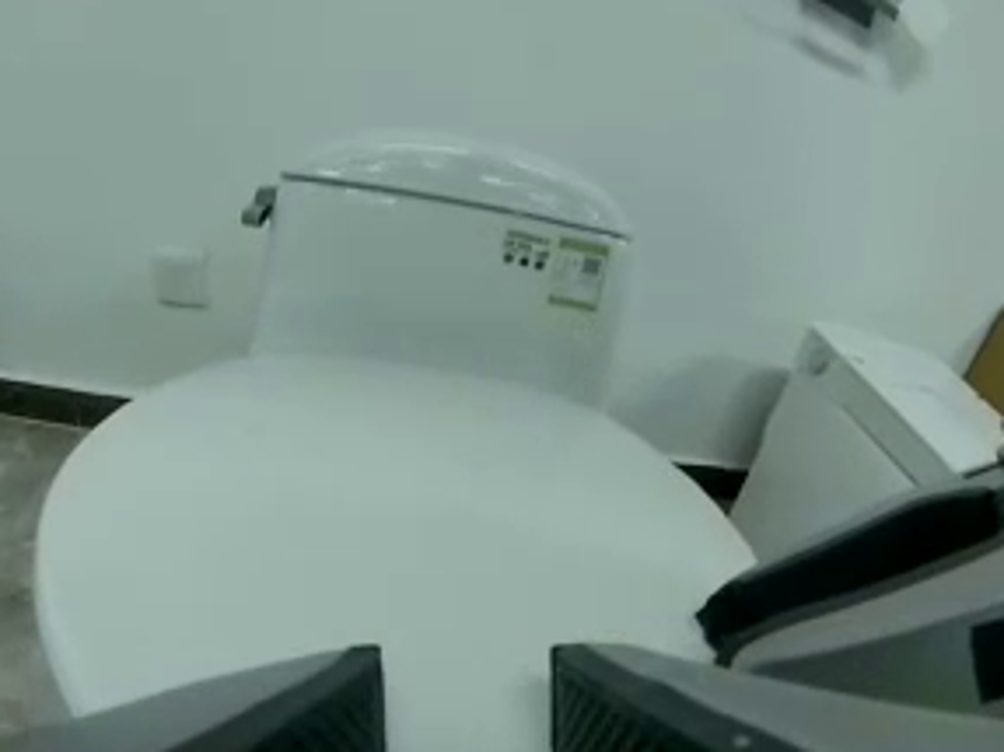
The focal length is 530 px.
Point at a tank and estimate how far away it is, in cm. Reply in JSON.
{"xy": [421, 250], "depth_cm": 51.7}
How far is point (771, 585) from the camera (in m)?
0.139
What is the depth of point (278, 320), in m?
0.522
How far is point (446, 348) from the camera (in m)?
0.550
